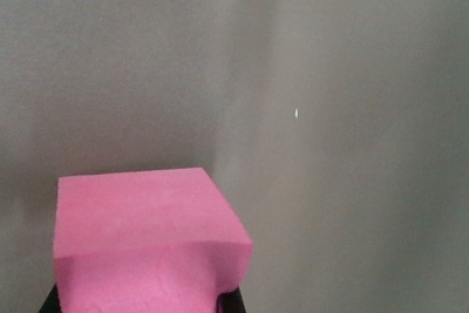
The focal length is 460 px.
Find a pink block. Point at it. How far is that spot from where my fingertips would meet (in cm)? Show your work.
Where the fingertips would meet: pixel (146, 299), depth ≈ 16.4 cm
Pink block: pixel (151, 244), depth ≈ 12.7 cm
Forward = object depth - fingertip depth = 12.7 - 16.4 = -3.7 cm
Right of the fingertips ≈ 0.4 cm
Down from the fingertips ≈ -2.9 cm
Straight-line distance = sqrt(forward^2 + right^2 + down^2) = sqrt((-3.7)^2 + 0.4^2 + (-2.9)^2) = 4.7 cm
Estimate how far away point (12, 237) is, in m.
0.176
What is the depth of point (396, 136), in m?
0.265
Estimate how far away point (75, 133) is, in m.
0.178
